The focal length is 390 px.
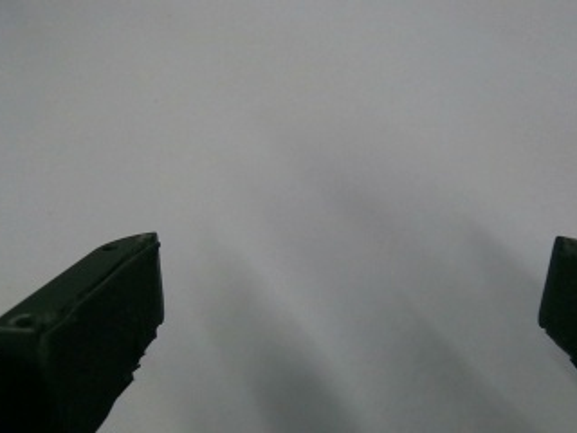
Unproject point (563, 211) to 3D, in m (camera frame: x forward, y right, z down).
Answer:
(0.139, 0.102, -0.002)

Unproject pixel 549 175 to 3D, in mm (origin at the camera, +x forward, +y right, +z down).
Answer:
(147, 103, -16)

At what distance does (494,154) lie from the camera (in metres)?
0.156

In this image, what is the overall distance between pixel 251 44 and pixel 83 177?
10.9 centimetres

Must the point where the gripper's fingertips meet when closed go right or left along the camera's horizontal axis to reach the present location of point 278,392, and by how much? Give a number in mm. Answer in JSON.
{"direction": "left", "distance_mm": 18}

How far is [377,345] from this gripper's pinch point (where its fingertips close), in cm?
3.8

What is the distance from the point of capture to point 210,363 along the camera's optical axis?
4.97 inches

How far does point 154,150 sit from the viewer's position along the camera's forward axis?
0.178 meters

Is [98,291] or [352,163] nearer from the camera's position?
[98,291]

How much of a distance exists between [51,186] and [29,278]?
4.3 centimetres

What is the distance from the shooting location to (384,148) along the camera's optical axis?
0.164 metres

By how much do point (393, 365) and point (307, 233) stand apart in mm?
55

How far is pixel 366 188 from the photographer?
0.507 ft

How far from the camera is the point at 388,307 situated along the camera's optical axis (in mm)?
128

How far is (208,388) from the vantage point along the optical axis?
0.122 metres

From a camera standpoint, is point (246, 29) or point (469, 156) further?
point (246, 29)

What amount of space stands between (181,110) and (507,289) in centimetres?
15.8

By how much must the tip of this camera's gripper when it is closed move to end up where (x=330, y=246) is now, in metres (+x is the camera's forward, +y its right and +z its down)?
(0.031, 0.000, 0.004)

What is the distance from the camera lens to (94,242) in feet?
0.513

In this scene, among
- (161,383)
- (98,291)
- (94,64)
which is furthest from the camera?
(94,64)

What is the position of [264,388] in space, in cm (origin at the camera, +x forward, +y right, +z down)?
(12.0, -0.7, 5.3)

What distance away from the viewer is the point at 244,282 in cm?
14.0

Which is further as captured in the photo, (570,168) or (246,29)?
(246,29)

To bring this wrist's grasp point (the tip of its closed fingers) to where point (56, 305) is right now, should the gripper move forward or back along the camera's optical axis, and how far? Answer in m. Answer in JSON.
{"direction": "back", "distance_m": 0.050}

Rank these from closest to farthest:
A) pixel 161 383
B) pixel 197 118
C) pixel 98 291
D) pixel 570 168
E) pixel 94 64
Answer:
pixel 98 291, pixel 161 383, pixel 570 168, pixel 197 118, pixel 94 64

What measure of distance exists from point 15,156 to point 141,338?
0.153 metres

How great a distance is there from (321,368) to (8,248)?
0.432 feet
